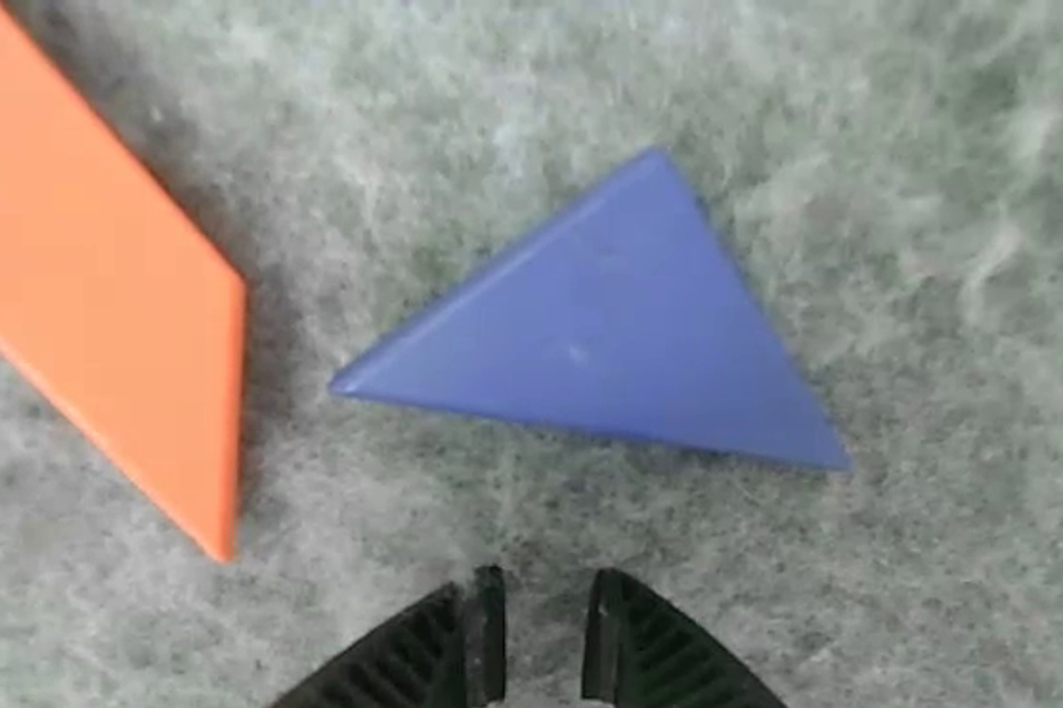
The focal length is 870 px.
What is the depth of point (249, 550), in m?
0.118
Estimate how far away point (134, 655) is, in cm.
12.1
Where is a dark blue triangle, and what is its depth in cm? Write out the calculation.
Position in the image: (616, 326)
Edges: (588, 430), (628, 164)
Size in pixels = √((628 - 588)² + (430 - 164)²) = 269 px
Real size ≈ 3.1 cm
Depth = focal length · real size / size in pixels = 870 · 3.1 / 269 = 10.0 cm
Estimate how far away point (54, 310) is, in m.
0.098
